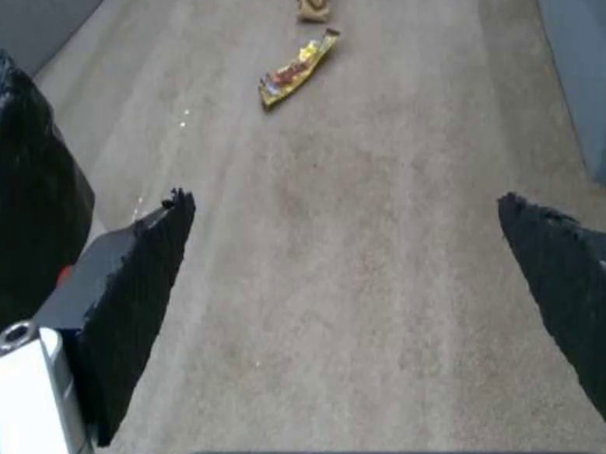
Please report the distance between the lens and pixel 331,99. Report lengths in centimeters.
71.7 centimeters
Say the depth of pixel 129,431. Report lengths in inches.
19.6 inches
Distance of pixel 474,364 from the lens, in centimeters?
43.9 centimeters
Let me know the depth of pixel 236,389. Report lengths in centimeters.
49.3 centimeters
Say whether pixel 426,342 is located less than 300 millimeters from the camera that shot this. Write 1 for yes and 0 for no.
0
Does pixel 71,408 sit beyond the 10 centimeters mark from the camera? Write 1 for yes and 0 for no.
0
